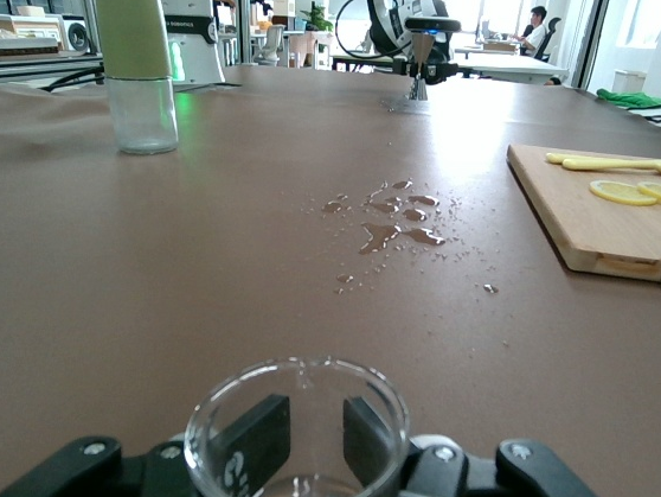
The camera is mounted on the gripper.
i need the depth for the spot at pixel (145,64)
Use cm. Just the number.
50.6
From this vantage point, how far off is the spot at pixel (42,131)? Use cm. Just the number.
61.4
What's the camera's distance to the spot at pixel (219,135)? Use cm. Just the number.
64.2
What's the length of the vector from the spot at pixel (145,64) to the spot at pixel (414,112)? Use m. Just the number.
0.539
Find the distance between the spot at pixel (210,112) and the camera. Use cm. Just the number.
81.0
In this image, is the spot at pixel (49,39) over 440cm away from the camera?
no
